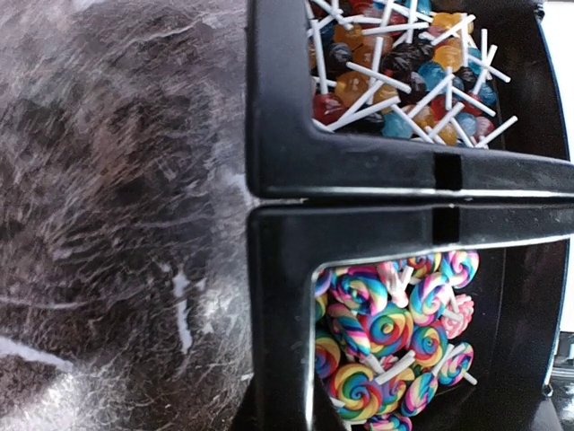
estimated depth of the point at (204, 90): 12.6cm
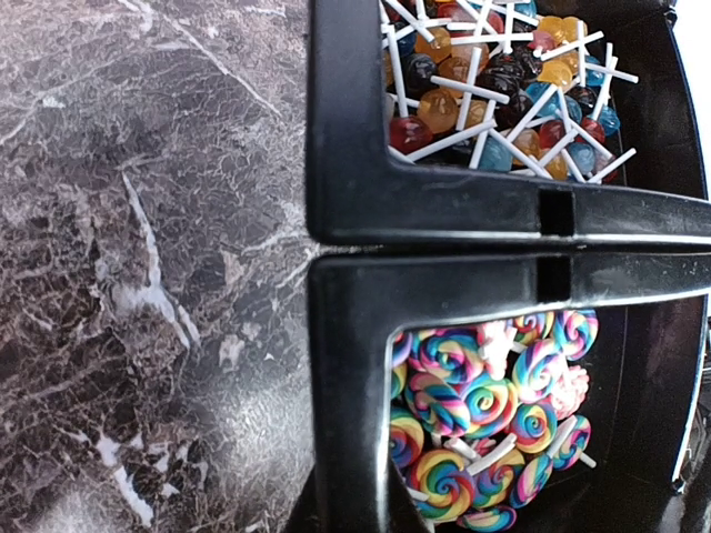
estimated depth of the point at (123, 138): 12.3cm
